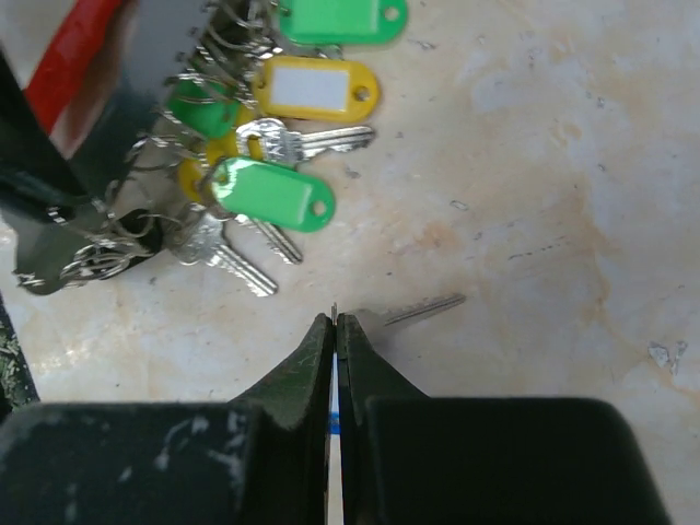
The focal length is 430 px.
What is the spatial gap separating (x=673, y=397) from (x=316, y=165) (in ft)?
0.503

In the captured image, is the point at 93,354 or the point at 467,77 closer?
the point at 467,77

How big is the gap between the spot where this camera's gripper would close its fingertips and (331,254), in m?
0.033

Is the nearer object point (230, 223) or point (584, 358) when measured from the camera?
point (584, 358)

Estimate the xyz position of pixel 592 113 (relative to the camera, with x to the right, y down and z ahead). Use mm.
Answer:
(84, -53, 147)

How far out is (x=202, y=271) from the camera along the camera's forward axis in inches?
7.27

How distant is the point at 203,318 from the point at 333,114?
101mm

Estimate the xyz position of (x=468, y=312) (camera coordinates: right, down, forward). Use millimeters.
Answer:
(45, 17, 161)

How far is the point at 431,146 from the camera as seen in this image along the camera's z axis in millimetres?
160

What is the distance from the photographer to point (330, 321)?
0.135 metres

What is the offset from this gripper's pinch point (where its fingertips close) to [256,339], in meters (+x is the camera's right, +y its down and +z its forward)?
(-0.036, 0.011, 0.032)

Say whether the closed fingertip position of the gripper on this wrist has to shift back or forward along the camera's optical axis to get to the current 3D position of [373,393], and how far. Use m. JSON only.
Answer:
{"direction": "back", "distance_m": 0.068}

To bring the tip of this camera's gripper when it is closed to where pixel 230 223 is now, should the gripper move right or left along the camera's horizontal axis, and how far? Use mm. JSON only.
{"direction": "left", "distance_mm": 47}

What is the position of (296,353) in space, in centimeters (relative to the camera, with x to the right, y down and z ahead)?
(-1.3, 2.2, 10.5)

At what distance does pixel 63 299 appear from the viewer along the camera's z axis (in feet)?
0.666

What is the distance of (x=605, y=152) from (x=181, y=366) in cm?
18.9

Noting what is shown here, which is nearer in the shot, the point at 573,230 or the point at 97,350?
the point at 573,230

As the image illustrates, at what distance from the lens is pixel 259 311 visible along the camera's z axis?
7.09 inches

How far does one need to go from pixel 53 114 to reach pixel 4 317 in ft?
0.409

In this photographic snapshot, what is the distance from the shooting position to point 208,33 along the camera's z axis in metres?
0.155

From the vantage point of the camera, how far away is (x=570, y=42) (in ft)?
0.481

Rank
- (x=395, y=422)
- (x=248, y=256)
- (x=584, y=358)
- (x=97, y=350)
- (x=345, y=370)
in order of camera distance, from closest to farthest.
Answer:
(x=395, y=422), (x=345, y=370), (x=584, y=358), (x=248, y=256), (x=97, y=350)

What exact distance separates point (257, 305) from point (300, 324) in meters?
0.020

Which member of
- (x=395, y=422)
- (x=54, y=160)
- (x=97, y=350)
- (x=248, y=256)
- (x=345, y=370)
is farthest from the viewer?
(x=97, y=350)

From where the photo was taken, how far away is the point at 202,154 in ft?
0.556

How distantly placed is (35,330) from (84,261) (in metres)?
0.090

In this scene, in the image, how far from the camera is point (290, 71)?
16.3 cm
